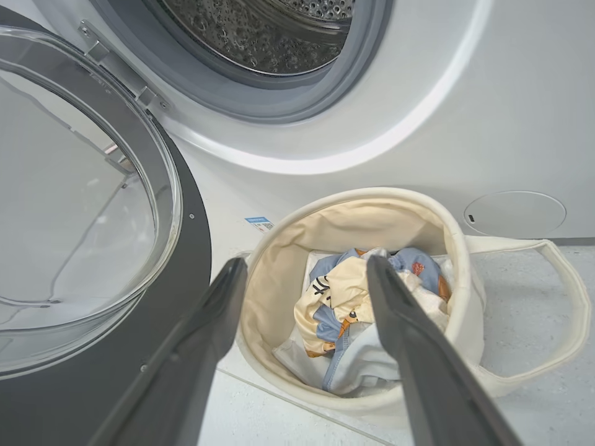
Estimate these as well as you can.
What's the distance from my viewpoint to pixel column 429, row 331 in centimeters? about 8.0 centimetres
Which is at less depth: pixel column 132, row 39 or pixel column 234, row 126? pixel column 132, row 39
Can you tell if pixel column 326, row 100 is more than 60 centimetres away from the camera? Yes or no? no
